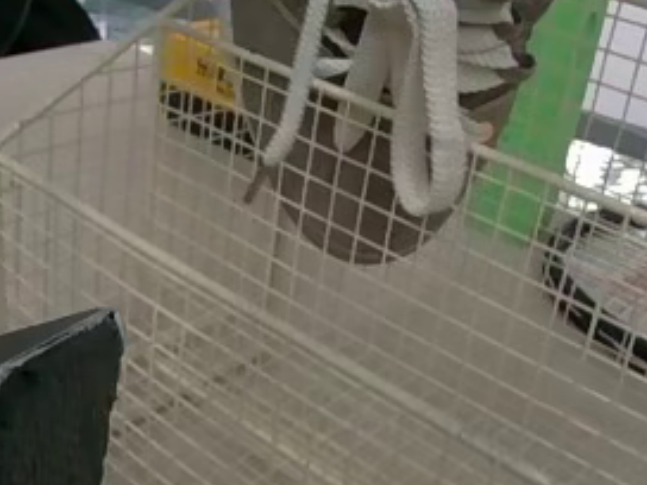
**I need the actual distance from the surface at (241, 1) to the surface at (343, 153), not the on-screen one.**
61 millimeters.

**If you stretched a string from the surface at (545, 260) straight to the surface at (93, 398), how long would it be?**
504 millimeters.

**depth of the surface at (526, 286)**
563 millimeters.

**Of the surface at (93, 398) and the surface at (227, 481), which sits deeper in the scene?**
The surface at (227, 481).

**Which sits further from the lens, the surface at (545, 260) or the surface at (343, 153)?**
The surface at (545, 260).

**How far does the surface at (241, 1) lie from the point of view of this shot?**
309 millimeters.

**Tell me if the surface at (241, 13) is beyond 400 millimeters from the camera. Return a boolean.**
False

**I need the actual distance from the surface at (526, 286) to the surface at (241, 13), not the on-screen one.**
312 millimeters.

